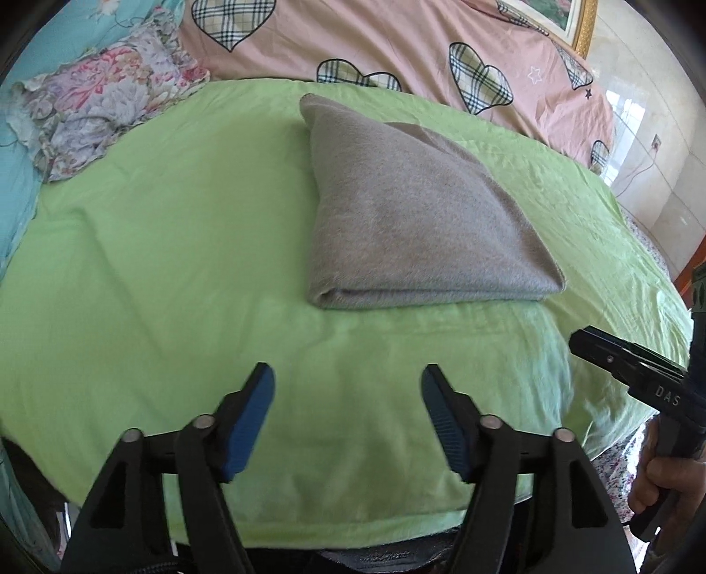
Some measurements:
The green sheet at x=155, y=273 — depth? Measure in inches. 6.3 inches.
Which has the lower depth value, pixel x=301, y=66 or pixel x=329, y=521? Pixel x=329, y=521.
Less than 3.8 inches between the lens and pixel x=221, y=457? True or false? True.
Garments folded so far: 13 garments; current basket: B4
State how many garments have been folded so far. 13 garments
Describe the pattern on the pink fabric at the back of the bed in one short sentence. It has plaid hearts and small stars on it.
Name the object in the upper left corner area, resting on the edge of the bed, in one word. Pillow
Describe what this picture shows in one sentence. A folded greyish-brown piece of fabric lies on a bed with a light green sheet, with black gripper jaws in the foreground and a hand holding a black device at the right.
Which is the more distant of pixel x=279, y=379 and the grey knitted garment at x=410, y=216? The grey knitted garment at x=410, y=216.
